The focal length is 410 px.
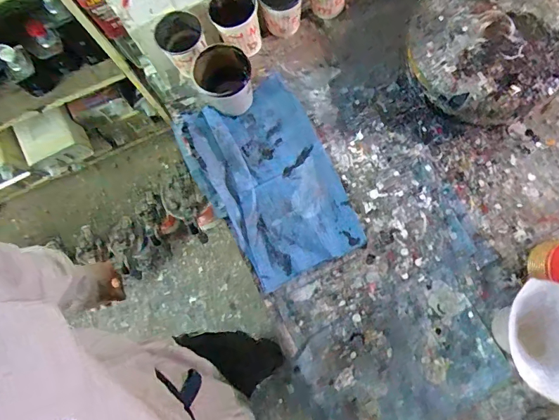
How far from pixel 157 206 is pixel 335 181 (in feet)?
2.65

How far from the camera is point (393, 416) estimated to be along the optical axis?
0.50 meters

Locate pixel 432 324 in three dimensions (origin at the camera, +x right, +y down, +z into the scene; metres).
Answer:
(0.197, 0.148, 0.521)

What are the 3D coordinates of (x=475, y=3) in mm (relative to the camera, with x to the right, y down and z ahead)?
(257, -270, 516)

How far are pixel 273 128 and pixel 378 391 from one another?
1.240 ft

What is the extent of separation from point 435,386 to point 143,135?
1.07m

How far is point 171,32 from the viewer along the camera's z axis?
0.56 metres

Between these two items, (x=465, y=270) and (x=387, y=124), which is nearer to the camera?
(x=465, y=270)

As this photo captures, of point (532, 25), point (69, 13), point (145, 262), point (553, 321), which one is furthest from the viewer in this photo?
point (145, 262)

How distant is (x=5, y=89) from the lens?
0.91m

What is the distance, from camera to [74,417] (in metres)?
0.27

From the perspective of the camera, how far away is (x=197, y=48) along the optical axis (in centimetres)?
53.9

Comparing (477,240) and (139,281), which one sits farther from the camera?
(139,281)

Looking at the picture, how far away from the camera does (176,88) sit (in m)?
0.61

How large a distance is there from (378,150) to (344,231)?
0.13 m

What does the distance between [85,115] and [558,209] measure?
1075 millimetres

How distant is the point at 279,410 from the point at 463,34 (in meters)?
1.17

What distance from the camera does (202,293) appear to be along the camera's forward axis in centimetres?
135.1

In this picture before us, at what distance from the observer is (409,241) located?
0.55 meters

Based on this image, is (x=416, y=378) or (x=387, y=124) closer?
(x=416, y=378)

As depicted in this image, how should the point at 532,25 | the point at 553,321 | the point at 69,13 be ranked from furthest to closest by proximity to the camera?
1. the point at 69,13
2. the point at 532,25
3. the point at 553,321

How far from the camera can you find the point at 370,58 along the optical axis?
59.5 cm

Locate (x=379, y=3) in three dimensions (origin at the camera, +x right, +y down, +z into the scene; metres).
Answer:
(0.150, -0.310, 0.603)
